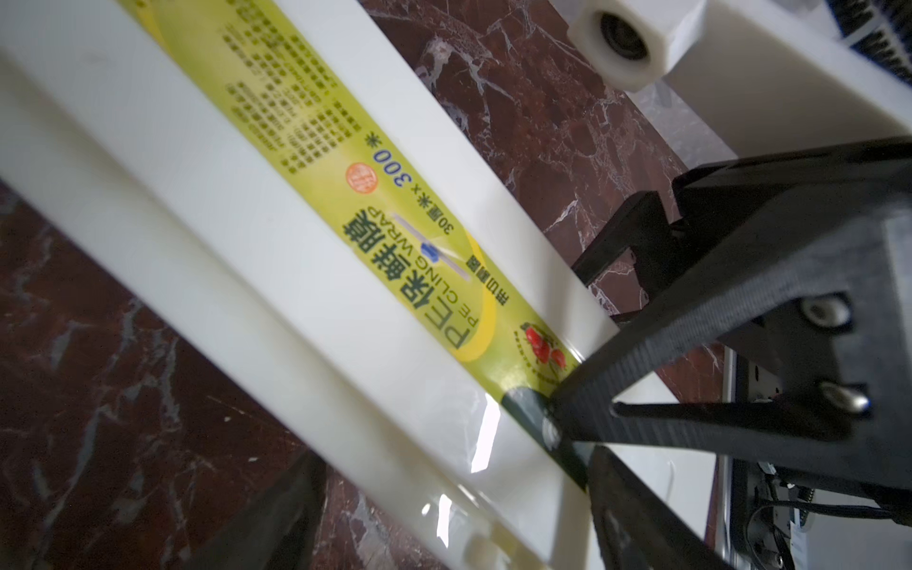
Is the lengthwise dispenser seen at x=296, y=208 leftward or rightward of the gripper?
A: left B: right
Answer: A
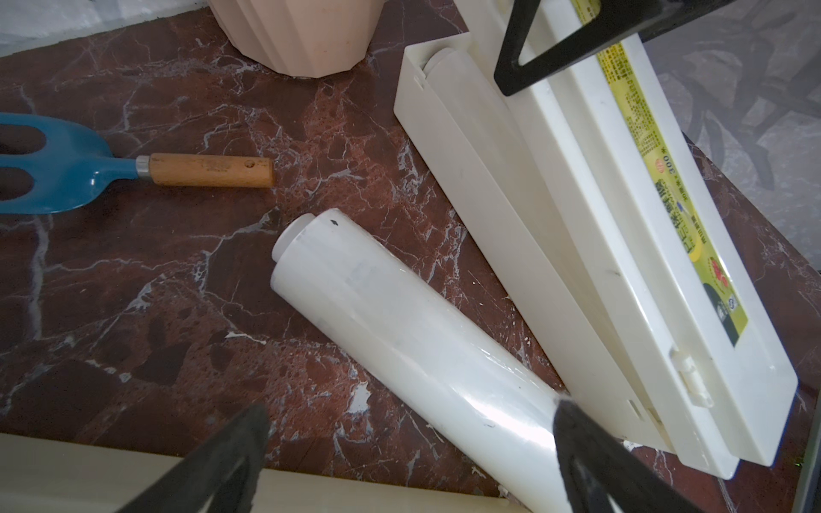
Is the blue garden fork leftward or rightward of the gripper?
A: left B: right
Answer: A
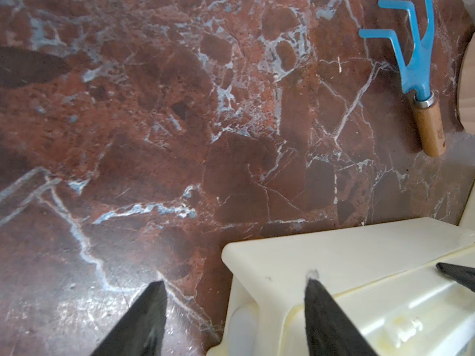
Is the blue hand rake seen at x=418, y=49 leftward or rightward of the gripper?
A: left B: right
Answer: B
